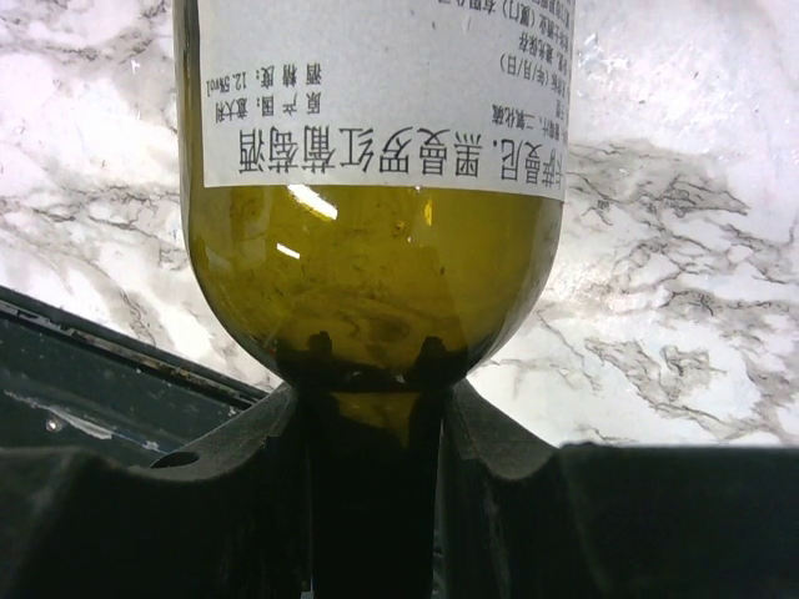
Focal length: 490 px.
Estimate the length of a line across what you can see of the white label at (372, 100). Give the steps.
Physical size: about 7.5 cm
Opposite edges: (202, 100), (567, 100)
Apparent size = 567 - 202 = 365 px
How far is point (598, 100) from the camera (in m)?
0.230
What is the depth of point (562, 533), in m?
0.042
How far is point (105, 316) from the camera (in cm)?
33.3
